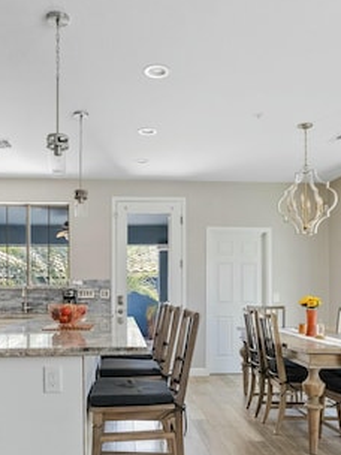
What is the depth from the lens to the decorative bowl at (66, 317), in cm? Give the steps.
Opposite edges: (49, 312), (86, 312)
True span parallel to the image plane ≈ 25.2 cm
Span in pixels = 86 - 49 = 37 px
Focal length ≈ 480 px
Depth = focal length * true span / span in pixels = 480 * 25.2 / 37 = 326.9 cm
